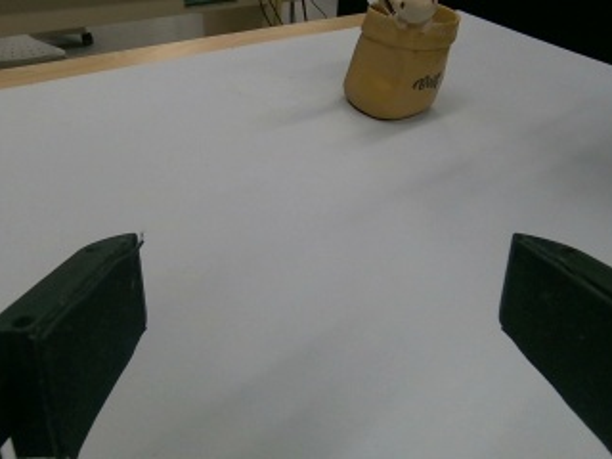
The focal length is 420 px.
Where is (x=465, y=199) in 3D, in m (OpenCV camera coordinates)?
(0.108, -0.020, 0.288)

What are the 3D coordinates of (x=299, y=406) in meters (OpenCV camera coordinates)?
(-0.003, 0.072, 0.169)

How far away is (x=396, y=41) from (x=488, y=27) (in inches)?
14.27

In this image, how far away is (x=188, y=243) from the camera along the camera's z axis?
0.228 m

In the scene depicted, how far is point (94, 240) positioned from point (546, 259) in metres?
0.214

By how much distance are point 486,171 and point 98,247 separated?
29.7 cm

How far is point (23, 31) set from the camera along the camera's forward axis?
3.859 ft

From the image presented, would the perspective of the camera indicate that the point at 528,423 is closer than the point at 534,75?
Yes

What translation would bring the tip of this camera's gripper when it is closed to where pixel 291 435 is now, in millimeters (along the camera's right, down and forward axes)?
(-8, 72, 47)

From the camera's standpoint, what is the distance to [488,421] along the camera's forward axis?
17.5cm

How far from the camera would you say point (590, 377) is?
75mm

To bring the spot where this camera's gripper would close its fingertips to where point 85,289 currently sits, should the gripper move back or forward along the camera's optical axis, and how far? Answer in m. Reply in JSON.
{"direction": "back", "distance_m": 0.045}

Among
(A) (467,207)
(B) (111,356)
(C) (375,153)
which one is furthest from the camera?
(C) (375,153)

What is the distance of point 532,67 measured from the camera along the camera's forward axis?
19.28 inches

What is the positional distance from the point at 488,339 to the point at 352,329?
2.60 inches

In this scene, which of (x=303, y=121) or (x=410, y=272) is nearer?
(x=410, y=272)

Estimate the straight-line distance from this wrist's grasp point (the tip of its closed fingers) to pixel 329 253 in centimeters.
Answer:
12.3

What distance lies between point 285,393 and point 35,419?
12.5cm

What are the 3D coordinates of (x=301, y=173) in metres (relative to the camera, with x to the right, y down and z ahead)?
(-0.004, -0.039, 0.290)

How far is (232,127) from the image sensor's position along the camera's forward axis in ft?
1.070

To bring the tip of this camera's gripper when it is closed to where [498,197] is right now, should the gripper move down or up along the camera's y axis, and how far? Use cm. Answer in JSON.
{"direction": "up", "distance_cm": 2.9}

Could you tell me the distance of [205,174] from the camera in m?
0.277

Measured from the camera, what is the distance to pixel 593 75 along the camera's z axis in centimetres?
49.0

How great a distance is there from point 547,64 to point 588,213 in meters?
0.297

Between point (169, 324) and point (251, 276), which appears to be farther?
point (251, 276)

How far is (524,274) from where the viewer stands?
90 mm

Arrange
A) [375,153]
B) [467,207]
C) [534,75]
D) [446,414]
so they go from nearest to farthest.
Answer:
1. [446,414]
2. [467,207]
3. [375,153]
4. [534,75]
